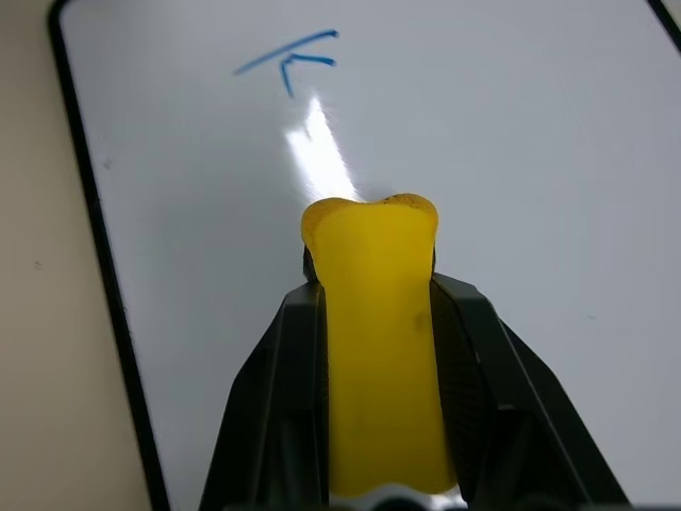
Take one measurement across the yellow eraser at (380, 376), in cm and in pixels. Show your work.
Actual size ≈ 5.8 cm
Edges: (368, 204), (389, 484)
Size in the image = √((389 − 368)² + (484 − 204)²) = 281 px
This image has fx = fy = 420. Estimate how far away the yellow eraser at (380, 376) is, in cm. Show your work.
Depth = focal length × actual size / size in the image = 420 × 5.8 / 281 = 8.7 cm
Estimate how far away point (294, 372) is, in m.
0.065
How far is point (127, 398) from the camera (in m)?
0.136
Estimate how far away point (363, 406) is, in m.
0.081
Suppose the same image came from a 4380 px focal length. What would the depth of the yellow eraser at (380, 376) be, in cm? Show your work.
Depth = focal length × actual size / size in the image = 4380 × 5.8 / 281 = 90.4 cm
